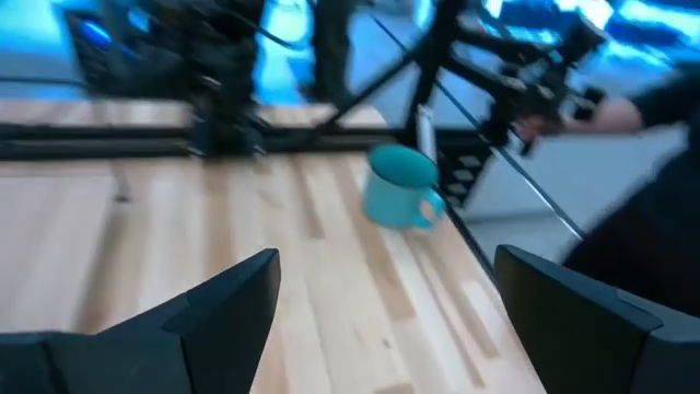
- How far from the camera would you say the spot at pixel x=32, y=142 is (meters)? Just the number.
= 0.571
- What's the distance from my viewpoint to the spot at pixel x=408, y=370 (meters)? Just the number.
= 0.415
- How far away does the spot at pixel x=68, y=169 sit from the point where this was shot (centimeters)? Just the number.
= 55.3
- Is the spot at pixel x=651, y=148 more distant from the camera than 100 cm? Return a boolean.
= True
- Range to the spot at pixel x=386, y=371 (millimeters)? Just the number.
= 409
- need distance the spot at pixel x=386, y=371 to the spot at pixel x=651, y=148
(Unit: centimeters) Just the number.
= 346.3
